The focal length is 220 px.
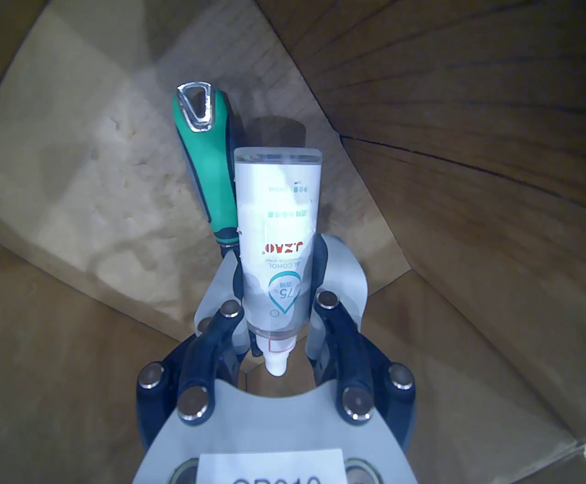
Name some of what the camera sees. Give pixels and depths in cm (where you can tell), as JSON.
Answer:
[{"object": "clear alcohol bottle", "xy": [276, 206]}, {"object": "box floor", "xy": [91, 184], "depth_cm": 13.8}]

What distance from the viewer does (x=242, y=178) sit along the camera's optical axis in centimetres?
9.8

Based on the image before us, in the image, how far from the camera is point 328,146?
0.146 metres

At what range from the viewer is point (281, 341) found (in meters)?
0.122

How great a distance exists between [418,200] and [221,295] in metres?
0.101

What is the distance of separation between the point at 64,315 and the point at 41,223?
66 millimetres

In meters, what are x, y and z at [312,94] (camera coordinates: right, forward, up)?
(0.016, 0.129, 0.089)

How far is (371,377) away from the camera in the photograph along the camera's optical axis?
6.2 cm

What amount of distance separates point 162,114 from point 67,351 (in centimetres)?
16.3

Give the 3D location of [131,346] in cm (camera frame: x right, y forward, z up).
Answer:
(-12.5, 17.5, -8.3)

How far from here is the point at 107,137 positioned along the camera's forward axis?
12.7cm

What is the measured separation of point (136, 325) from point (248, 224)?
160 millimetres

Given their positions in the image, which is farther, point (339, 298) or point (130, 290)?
point (130, 290)

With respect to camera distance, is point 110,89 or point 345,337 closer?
point 345,337

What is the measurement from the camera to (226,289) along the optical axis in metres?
0.099

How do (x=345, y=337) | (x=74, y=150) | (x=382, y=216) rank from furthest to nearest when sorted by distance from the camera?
(x=382, y=216) → (x=74, y=150) → (x=345, y=337)

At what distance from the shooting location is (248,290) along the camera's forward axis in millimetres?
116

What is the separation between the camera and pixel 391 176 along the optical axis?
11.1cm
